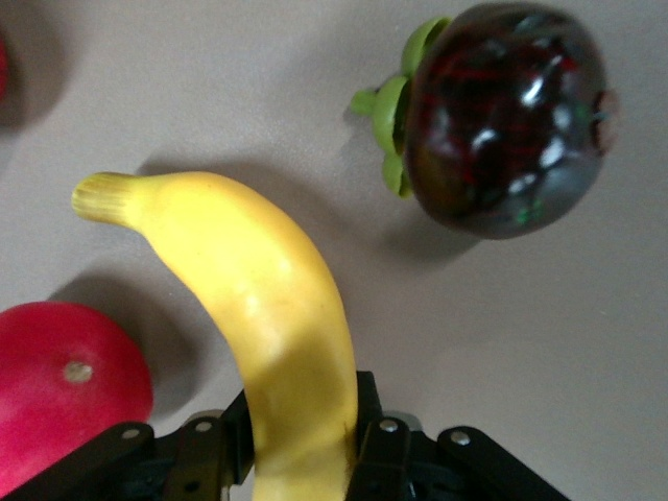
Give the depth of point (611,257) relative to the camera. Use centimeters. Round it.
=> 15 cm.
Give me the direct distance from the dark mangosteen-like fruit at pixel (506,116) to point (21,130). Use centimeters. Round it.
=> 18 cm.
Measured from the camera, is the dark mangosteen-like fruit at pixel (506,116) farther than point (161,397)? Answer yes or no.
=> No.
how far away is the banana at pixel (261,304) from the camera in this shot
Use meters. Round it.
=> 0.11 m.
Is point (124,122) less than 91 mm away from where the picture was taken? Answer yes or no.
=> No.
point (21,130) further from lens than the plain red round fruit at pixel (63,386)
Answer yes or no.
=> Yes.
